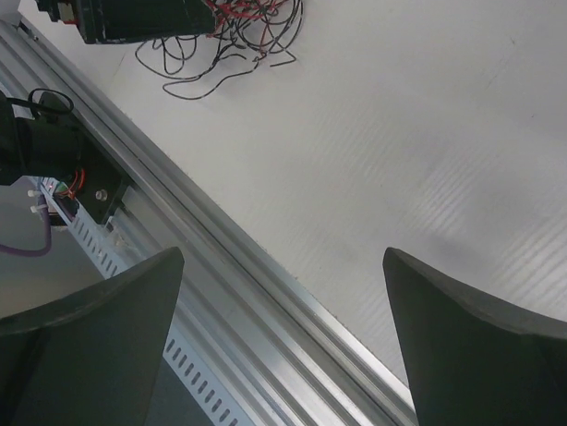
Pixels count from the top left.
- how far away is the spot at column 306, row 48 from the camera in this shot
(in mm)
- I'd estimate 303mm.
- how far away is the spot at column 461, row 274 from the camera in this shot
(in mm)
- I'd estimate 248mm.
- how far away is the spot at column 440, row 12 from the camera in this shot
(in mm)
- I'd estimate 255mm.
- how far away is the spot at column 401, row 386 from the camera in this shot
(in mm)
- I'd estimate 266mm.
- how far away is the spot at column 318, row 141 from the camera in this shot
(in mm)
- I'd estimate 297mm.
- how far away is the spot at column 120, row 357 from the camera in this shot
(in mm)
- I'd estimate 93mm.
